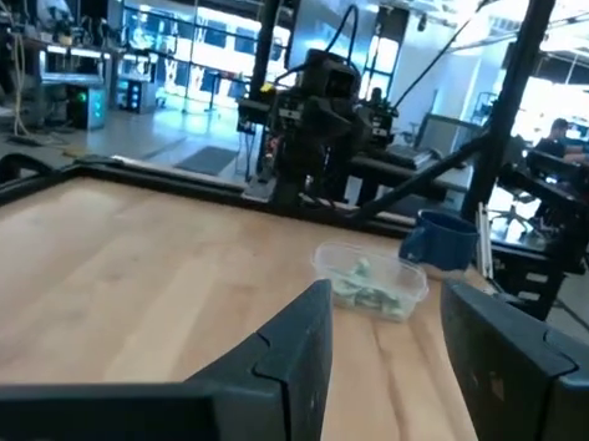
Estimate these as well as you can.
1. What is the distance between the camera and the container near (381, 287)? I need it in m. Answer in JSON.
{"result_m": 0.483}
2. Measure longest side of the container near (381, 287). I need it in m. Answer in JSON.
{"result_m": 0.136}
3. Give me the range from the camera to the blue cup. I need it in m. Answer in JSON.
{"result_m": 0.605}
